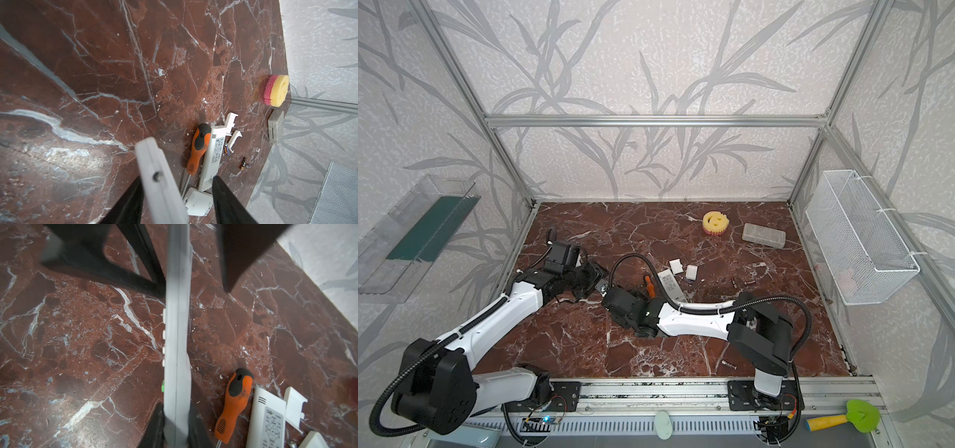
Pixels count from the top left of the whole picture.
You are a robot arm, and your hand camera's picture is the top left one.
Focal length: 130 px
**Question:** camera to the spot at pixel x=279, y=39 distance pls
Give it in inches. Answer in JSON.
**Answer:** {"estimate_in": 16}

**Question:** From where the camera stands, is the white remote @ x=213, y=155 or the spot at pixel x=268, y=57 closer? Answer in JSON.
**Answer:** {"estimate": "white remote @ x=213, y=155"}

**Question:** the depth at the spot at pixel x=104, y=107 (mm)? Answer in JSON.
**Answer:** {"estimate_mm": 150}

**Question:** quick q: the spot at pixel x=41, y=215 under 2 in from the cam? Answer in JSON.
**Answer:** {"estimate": false}

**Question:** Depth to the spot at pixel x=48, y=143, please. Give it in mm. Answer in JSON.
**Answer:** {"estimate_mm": 127}

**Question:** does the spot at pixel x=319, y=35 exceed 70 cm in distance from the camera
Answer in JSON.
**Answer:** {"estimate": false}

